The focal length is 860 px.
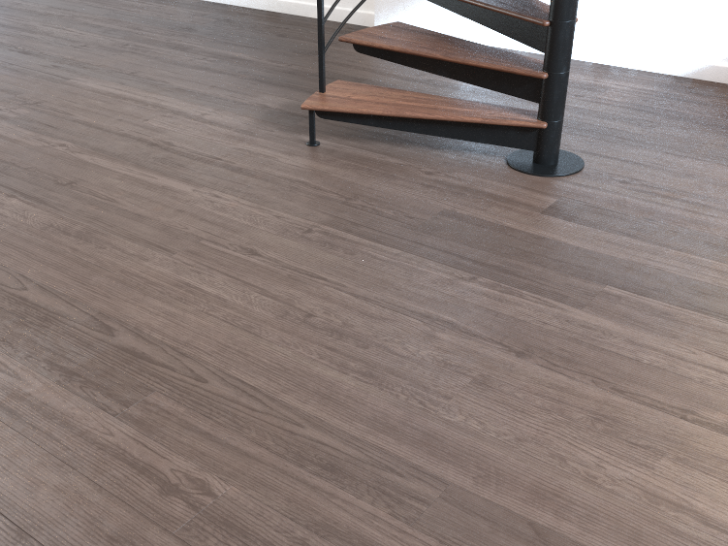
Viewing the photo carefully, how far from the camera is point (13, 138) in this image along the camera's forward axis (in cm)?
376

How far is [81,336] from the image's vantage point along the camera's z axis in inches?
93.1

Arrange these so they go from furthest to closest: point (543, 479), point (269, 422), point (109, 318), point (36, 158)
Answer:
point (36, 158) → point (109, 318) → point (269, 422) → point (543, 479)

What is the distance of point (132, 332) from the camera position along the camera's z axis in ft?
7.82

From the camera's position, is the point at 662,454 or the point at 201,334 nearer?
the point at 662,454

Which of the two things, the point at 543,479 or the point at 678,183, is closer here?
the point at 543,479

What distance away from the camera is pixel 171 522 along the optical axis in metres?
1.75

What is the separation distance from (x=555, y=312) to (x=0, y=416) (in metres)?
1.52

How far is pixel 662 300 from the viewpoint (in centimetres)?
255

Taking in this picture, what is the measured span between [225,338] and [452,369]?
627 mm

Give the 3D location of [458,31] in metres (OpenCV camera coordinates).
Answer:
(0.51, -1.33, 4.82)

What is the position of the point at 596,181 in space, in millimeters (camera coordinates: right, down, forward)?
(876, -343, 3314)

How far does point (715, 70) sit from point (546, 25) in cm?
160

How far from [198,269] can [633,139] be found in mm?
2016

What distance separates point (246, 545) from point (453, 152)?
2.24 metres

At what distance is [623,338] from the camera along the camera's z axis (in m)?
2.37

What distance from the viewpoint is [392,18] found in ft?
16.5

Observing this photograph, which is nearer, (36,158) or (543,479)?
(543,479)

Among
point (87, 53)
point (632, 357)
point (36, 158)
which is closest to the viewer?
point (632, 357)

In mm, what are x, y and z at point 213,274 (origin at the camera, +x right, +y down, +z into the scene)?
(-471, 6, 2676)

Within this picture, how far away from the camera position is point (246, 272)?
2692mm

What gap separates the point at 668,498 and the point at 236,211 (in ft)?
5.93

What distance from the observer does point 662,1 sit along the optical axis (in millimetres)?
4425
